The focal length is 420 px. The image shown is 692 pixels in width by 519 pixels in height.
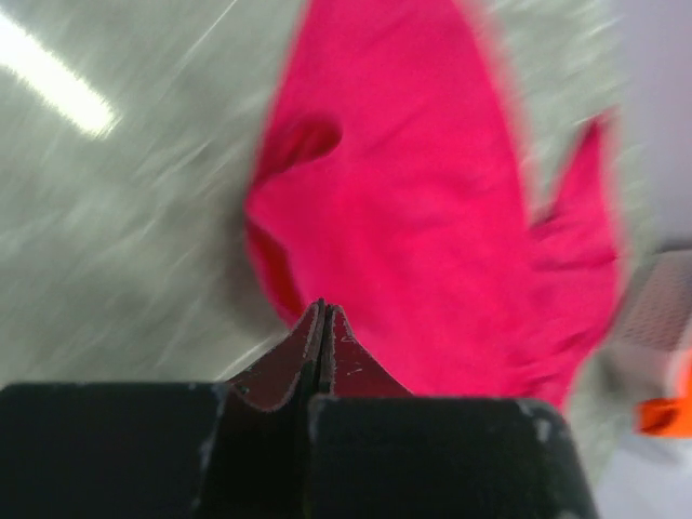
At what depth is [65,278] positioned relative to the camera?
20.8 cm

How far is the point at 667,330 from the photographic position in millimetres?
563

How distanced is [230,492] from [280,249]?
223 mm

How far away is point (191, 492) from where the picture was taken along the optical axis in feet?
0.104

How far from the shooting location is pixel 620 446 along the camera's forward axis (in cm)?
79.5

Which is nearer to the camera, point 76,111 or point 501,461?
point 501,461

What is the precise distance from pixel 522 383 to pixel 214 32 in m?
0.466

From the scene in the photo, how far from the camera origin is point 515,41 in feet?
1.219

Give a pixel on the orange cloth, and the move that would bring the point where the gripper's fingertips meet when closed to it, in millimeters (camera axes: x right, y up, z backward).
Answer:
(665, 411), offset (422, -176, -393)

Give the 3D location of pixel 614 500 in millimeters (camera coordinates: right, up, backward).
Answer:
(488, -429, -755)

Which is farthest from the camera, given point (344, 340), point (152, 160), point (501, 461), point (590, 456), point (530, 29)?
point (590, 456)

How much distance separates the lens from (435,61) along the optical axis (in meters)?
0.315

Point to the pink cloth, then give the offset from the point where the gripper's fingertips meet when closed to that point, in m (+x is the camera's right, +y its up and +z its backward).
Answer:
(433, 216), offset (0.079, 0.055, -0.198)

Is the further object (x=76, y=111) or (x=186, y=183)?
(x=186, y=183)

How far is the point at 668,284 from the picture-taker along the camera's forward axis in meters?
0.608

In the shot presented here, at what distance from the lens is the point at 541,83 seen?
407 mm

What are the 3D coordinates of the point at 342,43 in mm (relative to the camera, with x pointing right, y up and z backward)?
(-1, 139, -268)

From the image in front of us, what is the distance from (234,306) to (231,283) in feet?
0.049
